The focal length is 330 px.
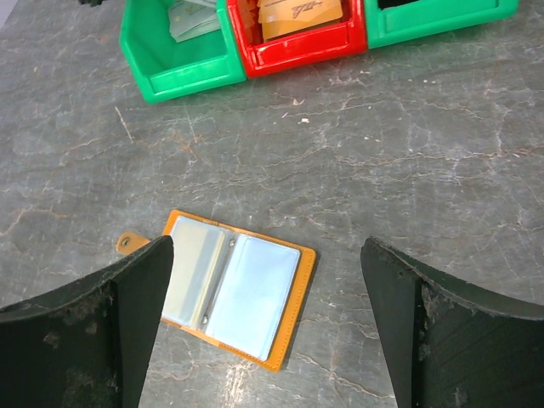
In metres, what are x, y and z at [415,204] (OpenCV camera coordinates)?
(0.121, -0.001, 0.278)

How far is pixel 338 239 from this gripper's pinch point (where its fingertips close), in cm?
15.3

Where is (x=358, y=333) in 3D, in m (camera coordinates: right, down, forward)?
(0.069, 0.101, 0.261)

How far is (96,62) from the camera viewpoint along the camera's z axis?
0.469 meters

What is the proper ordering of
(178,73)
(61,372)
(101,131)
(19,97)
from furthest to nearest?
1. (19,97)
2. (101,131)
3. (178,73)
4. (61,372)

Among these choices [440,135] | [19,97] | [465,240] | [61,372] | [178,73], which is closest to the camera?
[61,372]

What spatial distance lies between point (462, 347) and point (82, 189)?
0.428 meters

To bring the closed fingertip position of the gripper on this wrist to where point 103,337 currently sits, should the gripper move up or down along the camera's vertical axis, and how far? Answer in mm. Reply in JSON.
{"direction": "down", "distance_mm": 17}

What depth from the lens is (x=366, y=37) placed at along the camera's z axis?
303 mm

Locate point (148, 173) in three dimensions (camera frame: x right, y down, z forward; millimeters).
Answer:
(-138, -36, 376)

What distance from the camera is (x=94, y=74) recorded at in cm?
46.3

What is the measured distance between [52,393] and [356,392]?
9.21 inches

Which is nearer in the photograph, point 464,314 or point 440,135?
point 464,314

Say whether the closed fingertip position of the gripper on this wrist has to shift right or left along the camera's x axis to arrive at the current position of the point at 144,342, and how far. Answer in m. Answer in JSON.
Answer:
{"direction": "left", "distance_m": 0.042}

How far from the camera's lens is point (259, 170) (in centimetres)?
33.4

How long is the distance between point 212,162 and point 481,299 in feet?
1.001

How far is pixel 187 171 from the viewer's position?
360 millimetres

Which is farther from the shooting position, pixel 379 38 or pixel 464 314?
pixel 379 38

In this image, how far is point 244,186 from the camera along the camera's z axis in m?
0.333

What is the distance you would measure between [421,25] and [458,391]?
306mm

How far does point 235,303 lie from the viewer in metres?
0.290

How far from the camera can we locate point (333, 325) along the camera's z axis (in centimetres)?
26.9

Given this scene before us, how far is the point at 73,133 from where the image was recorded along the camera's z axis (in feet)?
1.433

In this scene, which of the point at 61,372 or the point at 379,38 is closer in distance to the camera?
the point at 61,372

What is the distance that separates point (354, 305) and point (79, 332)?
22.8 centimetres

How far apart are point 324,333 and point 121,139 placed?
0.323 meters

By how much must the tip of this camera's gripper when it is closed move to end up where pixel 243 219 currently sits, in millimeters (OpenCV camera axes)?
(-24, -4, 173)
